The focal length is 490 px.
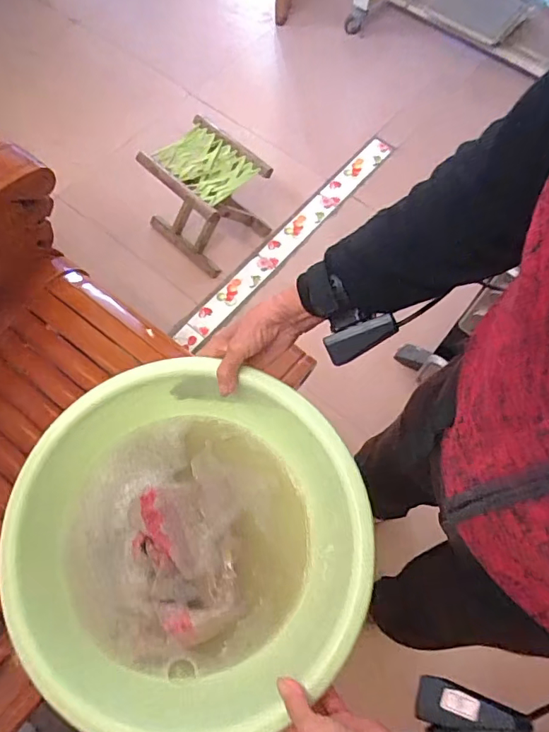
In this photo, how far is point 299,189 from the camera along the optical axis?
1750mm

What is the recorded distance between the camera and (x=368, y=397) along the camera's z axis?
1325mm

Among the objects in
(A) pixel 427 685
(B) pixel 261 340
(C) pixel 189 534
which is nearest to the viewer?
(A) pixel 427 685

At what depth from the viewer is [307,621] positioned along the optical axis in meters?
0.525

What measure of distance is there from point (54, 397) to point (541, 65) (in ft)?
7.412

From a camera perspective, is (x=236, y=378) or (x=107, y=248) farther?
(x=107, y=248)

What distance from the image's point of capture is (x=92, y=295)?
102.9 cm

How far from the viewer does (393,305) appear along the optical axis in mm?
454

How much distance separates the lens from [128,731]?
415 mm

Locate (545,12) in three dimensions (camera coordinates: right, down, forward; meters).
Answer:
(1.178, -1.551, 2.269)

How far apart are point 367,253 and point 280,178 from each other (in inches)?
53.88

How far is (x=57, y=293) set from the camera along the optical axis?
0.976 m

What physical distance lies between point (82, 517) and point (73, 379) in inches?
19.77

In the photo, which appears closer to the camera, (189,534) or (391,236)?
(391,236)

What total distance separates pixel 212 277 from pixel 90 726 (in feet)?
3.937

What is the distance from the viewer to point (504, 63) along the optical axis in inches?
79.93

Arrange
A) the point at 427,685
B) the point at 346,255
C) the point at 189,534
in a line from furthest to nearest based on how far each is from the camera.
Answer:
the point at 189,534, the point at 346,255, the point at 427,685

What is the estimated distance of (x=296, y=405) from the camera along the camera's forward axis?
0.505 metres

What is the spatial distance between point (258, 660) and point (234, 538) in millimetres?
126

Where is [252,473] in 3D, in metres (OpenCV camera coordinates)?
(-0.029, 0.131, 0.587)

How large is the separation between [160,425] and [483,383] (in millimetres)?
389

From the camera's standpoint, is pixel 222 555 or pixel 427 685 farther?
pixel 222 555

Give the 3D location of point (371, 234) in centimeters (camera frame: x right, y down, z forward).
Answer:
(8.2, -11.3, 43.0)
